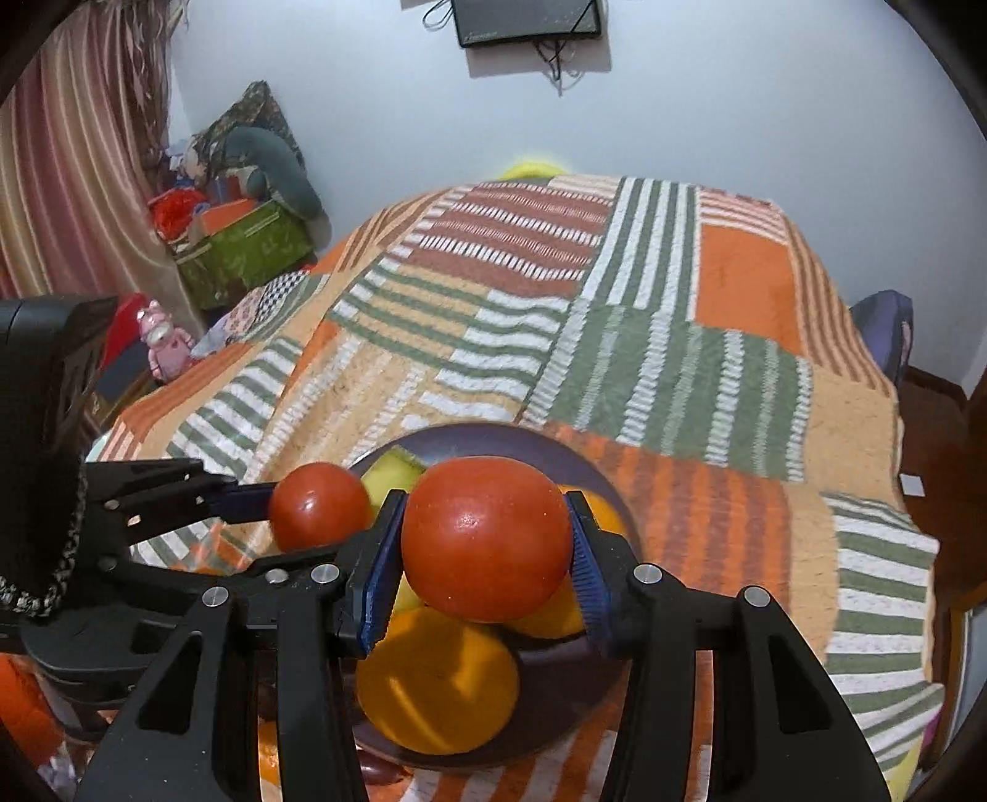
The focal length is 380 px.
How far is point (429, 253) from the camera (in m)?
0.36
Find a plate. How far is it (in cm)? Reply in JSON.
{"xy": [563, 675], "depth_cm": 13.1}
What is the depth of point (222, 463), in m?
0.28
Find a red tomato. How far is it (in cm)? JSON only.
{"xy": [488, 530], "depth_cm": 8.3}
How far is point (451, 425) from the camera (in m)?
0.24
